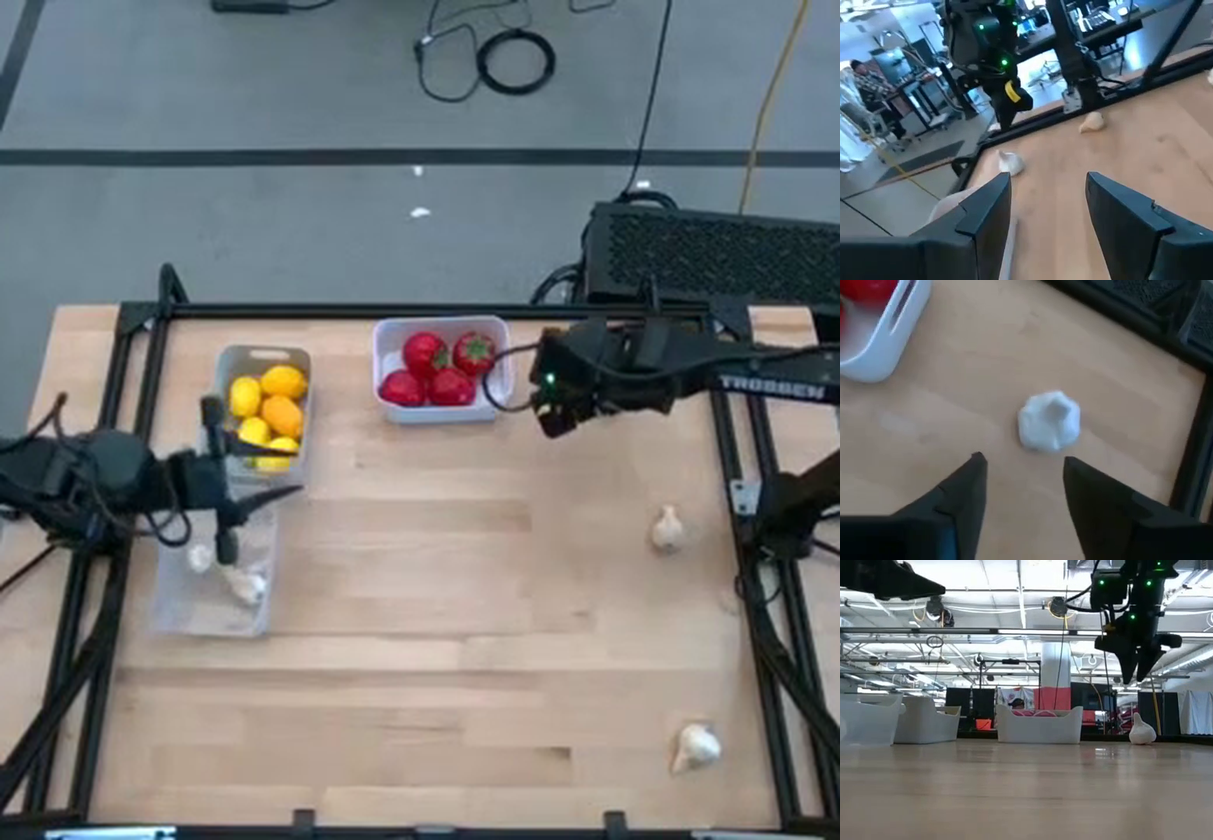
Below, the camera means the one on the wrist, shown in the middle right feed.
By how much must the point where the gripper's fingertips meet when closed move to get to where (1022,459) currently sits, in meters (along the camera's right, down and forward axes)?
(-0.006, 0.019, 0.140)

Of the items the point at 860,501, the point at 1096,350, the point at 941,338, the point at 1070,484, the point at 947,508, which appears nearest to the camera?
the point at 947,508

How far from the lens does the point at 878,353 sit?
0.164m

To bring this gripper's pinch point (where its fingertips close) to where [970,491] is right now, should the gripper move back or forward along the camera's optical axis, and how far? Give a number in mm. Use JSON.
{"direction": "back", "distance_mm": 39}

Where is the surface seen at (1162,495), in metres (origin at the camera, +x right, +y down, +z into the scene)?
(0.149, 0.083, 0.290)

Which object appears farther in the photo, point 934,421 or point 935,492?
point 934,421

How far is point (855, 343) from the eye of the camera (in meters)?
0.213

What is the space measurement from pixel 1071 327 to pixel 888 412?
207 millimetres

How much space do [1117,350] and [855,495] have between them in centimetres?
30.0

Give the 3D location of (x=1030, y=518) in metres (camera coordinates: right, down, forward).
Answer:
(0.003, 0.096, 0.246)

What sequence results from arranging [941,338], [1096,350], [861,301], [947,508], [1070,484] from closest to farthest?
[947,508]
[1070,484]
[861,301]
[941,338]
[1096,350]

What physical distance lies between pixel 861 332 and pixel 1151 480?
12.94 inches

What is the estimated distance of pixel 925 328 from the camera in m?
0.236

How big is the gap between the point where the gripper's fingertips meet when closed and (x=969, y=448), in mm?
139

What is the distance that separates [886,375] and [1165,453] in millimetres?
300

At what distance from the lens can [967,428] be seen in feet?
0.780

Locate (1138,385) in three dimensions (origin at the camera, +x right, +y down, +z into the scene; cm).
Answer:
(12.5, -3.9, 29.6)

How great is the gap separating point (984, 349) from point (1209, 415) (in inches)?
10.25

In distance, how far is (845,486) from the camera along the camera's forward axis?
0.203 meters

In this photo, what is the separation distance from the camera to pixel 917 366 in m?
0.230

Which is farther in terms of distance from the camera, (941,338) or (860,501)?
(941,338)

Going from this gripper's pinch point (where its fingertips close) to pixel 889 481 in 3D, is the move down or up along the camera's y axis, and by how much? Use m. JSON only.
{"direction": "down", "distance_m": 0.036}

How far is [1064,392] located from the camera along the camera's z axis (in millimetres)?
270

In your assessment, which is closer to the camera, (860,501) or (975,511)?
(975,511)

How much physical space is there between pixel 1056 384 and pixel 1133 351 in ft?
0.343

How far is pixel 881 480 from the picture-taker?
0.695 ft

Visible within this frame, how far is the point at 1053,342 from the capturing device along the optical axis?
0.272 meters
